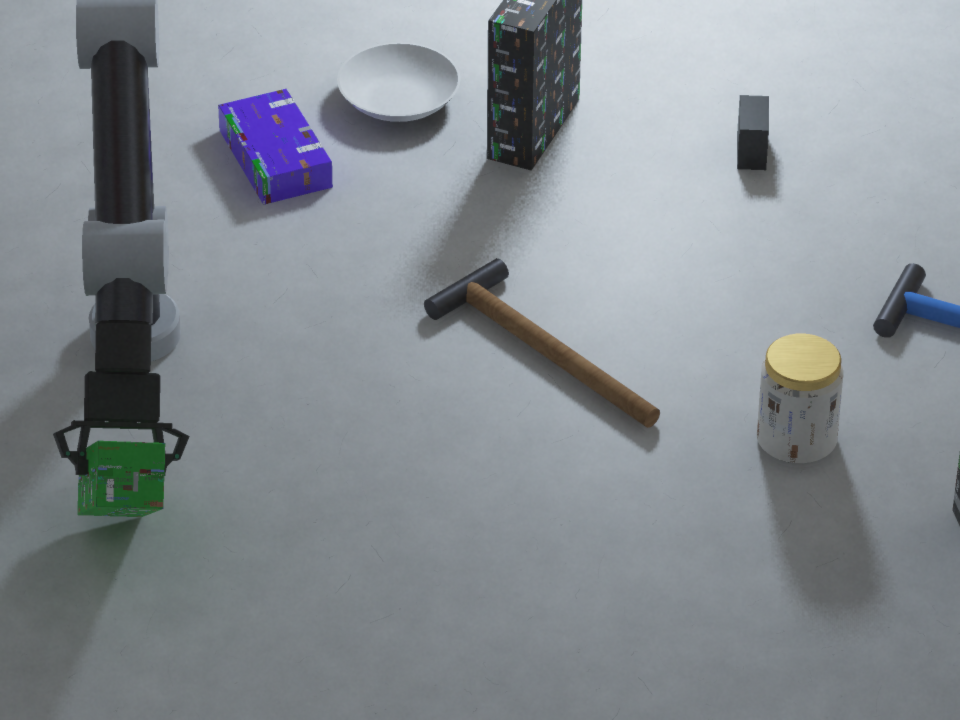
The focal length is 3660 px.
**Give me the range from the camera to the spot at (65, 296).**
425 cm

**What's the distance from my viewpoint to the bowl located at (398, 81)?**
456 cm

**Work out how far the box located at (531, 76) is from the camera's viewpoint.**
434 cm

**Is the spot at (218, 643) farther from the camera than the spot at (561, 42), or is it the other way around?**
The spot at (561, 42)

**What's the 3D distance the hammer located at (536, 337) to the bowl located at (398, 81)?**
54 cm

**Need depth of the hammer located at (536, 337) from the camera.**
416 cm

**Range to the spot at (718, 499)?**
399 cm

